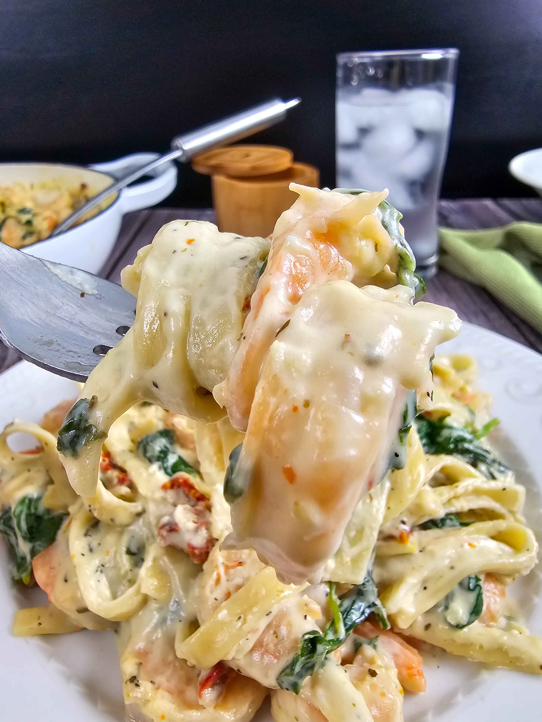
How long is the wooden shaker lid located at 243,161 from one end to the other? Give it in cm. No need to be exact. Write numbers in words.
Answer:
seven centimetres
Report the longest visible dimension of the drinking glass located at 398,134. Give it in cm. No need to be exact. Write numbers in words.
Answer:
fifteen centimetres
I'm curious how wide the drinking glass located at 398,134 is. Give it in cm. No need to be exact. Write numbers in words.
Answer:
seven centimetres
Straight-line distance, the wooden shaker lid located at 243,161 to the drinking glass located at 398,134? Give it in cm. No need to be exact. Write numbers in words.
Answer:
eleven centimetres
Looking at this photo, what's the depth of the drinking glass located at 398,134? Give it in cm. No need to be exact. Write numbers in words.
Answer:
fifty-three centimetres
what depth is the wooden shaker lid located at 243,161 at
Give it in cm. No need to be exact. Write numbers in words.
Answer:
fifty-seven centimetres
